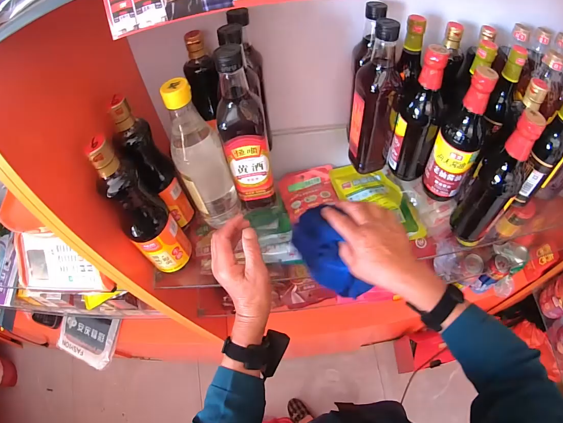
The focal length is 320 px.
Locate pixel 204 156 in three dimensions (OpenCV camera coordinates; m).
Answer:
(-0.097, -0.067, 0.383)

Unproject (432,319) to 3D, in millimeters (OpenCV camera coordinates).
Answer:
(176, 134, 331)

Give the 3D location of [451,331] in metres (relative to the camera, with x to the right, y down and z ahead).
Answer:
(0.200, 0.150, 0.321)

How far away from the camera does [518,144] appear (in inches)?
10.85

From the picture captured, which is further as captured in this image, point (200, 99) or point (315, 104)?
point (315, 104)

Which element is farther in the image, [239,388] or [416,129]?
[416,129]

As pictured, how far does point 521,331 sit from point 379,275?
1.04m

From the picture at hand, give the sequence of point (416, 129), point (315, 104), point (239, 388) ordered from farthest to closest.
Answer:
point (315, 104) → point (416, 129) → point (239, 388)

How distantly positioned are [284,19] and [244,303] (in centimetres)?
41.4

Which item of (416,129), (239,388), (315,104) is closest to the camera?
(239,388)

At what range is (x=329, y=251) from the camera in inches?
17.00

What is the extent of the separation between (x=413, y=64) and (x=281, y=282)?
1.861ft

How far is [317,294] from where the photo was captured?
769 mm

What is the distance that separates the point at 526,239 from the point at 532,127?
2.301 feet

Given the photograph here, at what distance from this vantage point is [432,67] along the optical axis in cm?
33.7

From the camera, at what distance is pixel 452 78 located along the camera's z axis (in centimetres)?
41.2

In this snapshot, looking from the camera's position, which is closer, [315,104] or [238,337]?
[238,337]

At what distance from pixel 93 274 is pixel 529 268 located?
1.09 m

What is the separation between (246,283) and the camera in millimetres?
377

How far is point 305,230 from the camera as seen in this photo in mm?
450

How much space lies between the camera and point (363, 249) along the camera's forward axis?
0.38 m

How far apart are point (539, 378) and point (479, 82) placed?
35.6 centimetres

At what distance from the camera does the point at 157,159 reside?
393mm
